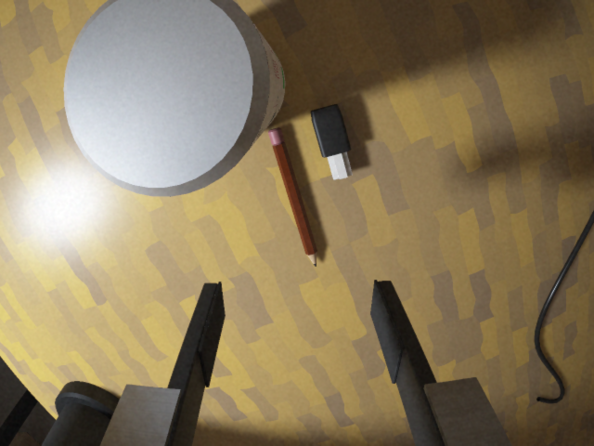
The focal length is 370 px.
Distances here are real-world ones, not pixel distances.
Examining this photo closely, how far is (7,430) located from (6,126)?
1.412m

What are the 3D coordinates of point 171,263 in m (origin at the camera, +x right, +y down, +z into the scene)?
(-0.088, 0.028, 0.248)

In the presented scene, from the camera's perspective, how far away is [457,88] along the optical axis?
20.4 cm

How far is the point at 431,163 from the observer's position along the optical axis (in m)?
0.221

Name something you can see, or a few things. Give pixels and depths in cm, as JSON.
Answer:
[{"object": "pencil", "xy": [293, 192], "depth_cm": 22.1}, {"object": "can", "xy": [170, 92], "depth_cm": 9.2}, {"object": "plug", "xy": [332, 139], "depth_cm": 20.4}]

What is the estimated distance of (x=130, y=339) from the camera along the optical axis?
0.899 feet

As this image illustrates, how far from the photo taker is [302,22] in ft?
0.629

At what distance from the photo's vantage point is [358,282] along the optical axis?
25.1 centimetres

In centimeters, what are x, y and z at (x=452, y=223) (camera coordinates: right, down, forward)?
(10.6, 0.0, 23.5)

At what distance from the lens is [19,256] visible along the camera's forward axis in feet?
0.816

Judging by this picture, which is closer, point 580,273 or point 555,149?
point 555,149

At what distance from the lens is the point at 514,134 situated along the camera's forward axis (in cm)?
21.2

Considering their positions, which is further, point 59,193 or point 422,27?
point 59,193

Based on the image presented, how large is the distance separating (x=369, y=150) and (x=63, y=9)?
8.93 inches

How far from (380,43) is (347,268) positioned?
0.484 ft

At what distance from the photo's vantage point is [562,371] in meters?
0.293

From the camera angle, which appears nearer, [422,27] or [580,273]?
[422,27]

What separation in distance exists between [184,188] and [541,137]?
236 mm
